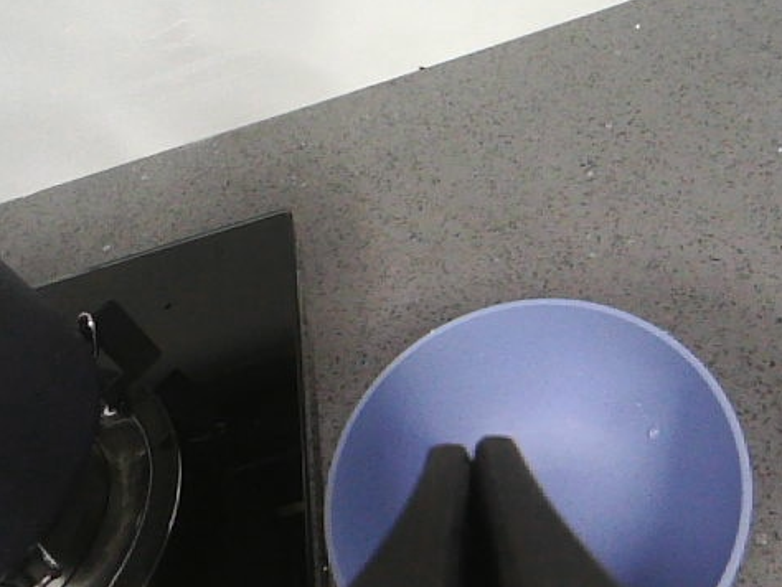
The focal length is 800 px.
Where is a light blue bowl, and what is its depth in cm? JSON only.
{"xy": [627, 434], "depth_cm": 34.0}
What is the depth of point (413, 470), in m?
0.34
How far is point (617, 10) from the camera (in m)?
0.55
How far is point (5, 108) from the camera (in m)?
0.52
